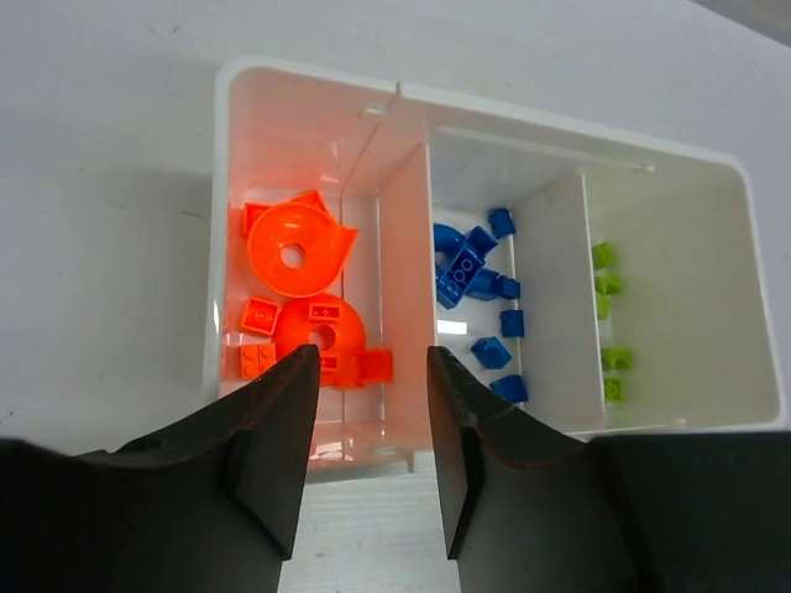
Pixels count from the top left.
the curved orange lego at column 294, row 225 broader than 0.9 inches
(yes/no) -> Yes
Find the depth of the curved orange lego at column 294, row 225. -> 235 millimeters or so.
